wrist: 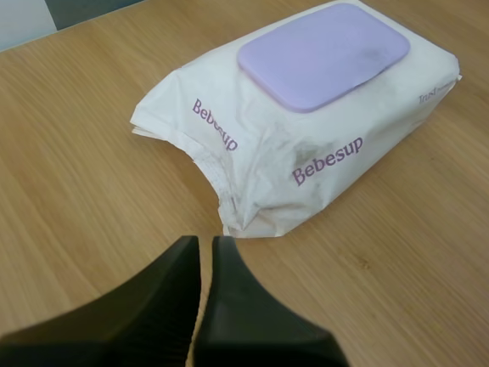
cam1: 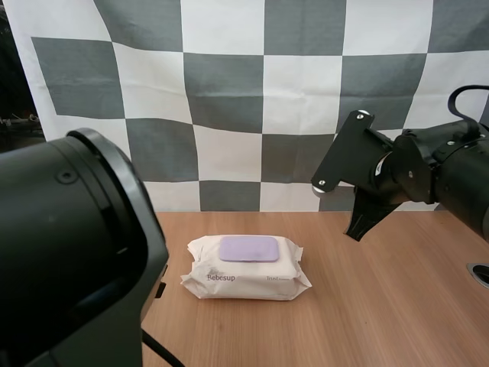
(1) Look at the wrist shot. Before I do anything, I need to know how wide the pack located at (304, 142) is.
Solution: The breadth of the pack located at (304, 142) is about 0.121 m.
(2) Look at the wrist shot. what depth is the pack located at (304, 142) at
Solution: The depth of the pack located at (304, 142) is 0.182 m.
